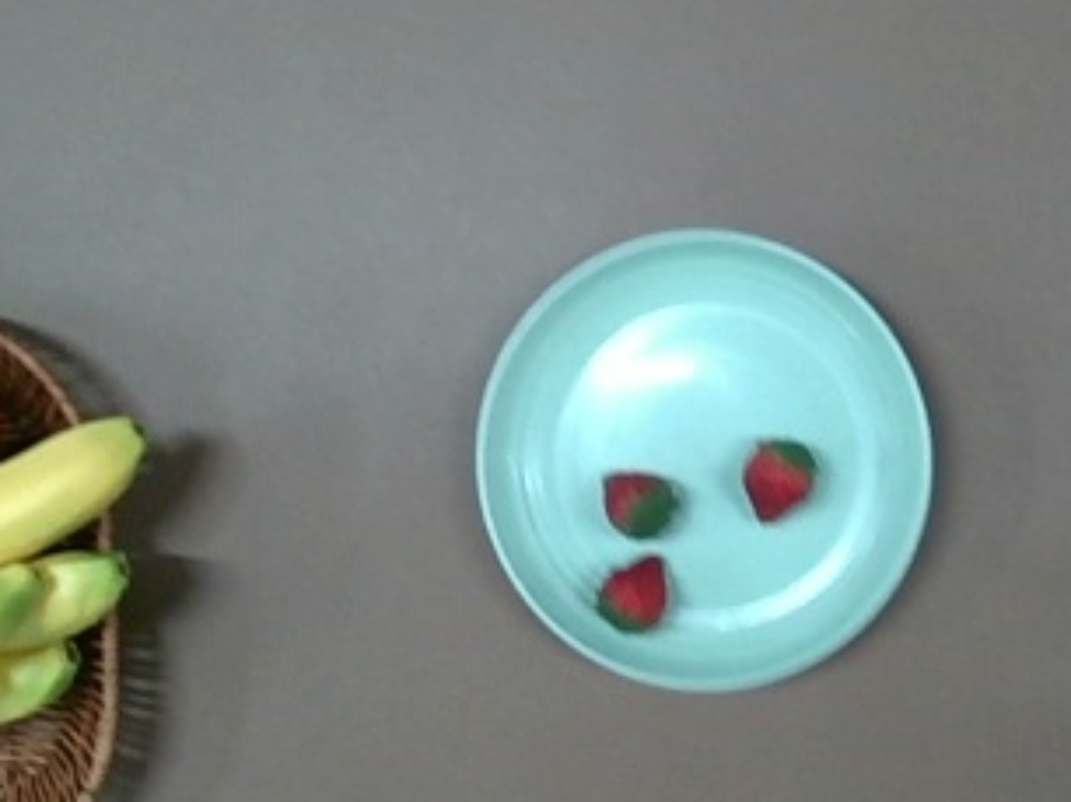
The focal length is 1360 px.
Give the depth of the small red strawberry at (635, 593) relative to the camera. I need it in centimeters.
59 centimeters
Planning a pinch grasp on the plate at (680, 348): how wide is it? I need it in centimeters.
20 centimeters
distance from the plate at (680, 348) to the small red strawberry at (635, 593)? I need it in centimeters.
11 centimeters
